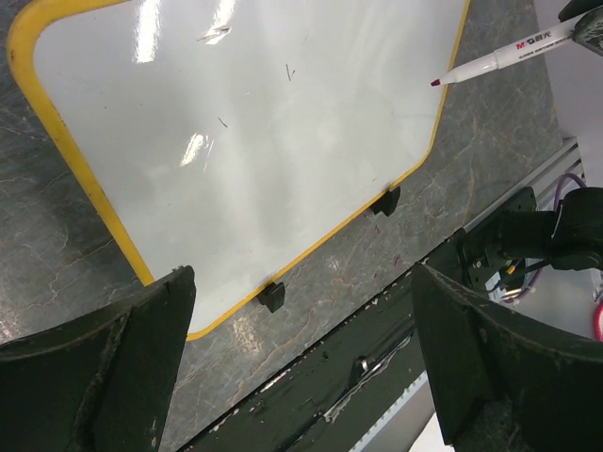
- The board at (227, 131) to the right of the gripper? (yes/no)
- No.
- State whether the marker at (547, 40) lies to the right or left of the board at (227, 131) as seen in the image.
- Right.
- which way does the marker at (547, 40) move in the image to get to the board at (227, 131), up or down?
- Down.
